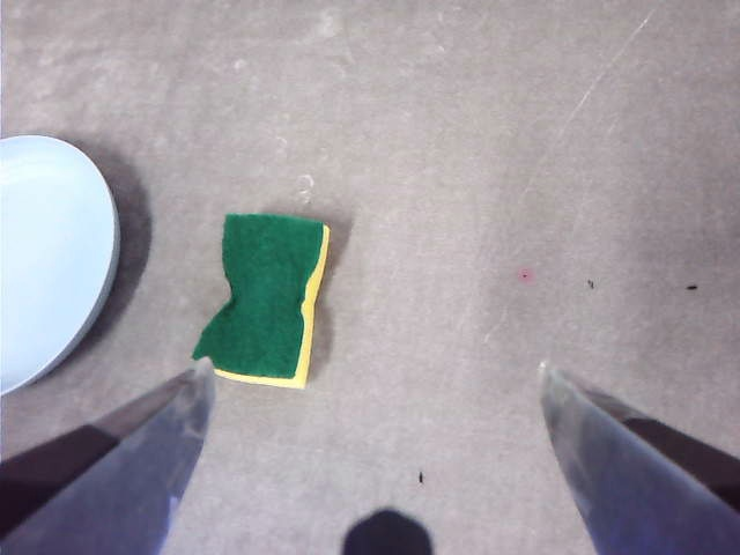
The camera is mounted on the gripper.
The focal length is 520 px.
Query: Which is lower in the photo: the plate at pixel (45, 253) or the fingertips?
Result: The fingertips.
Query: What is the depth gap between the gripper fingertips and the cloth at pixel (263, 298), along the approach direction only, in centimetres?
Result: 17.4 centimetres.
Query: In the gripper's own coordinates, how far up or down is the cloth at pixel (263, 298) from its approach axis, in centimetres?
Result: 5.5 centimetres down.
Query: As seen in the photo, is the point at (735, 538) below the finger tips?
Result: Yes.
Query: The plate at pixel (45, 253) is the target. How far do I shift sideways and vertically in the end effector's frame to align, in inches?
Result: 9.7 inches to the left / 2.0 inches down.
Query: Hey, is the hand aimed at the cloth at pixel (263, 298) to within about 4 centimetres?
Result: No.
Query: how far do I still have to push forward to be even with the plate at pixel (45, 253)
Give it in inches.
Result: 9.9 inches.
